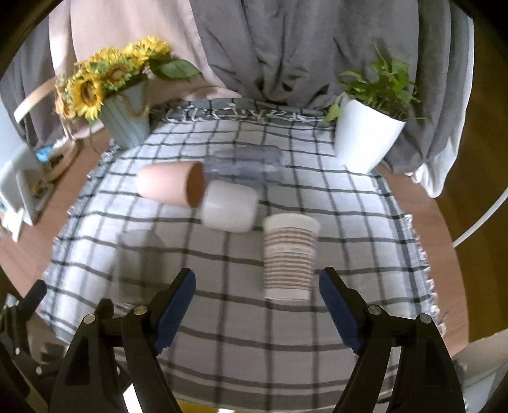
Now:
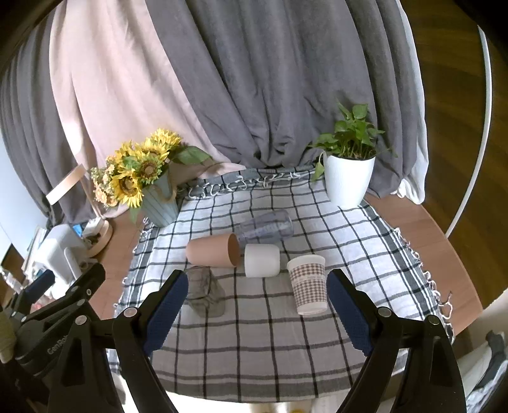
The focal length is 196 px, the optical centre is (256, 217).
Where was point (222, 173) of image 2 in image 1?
[212, 98]
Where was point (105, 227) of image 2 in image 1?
[70, 148]
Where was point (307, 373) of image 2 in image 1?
[260, 381]
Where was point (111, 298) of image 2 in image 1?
[53, 230]
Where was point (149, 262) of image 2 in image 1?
[100, 189]
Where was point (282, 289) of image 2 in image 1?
[250, 254]
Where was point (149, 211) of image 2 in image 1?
[112, 127]
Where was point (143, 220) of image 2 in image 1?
[110, 141]
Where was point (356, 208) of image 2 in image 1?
[365, 175]
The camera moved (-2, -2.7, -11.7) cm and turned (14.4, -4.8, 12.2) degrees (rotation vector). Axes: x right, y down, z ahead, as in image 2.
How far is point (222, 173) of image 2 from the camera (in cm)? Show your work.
Same point in image 1: (212, 98)
Lens distortion: too large to triangulate
Estimated depth ≈ 66.8 cm
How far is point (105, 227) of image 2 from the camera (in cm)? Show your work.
Same point in image 1: (70, 148)
Lens distortion: too large to triangulate
Estimated depth ≈ 57.3 cm
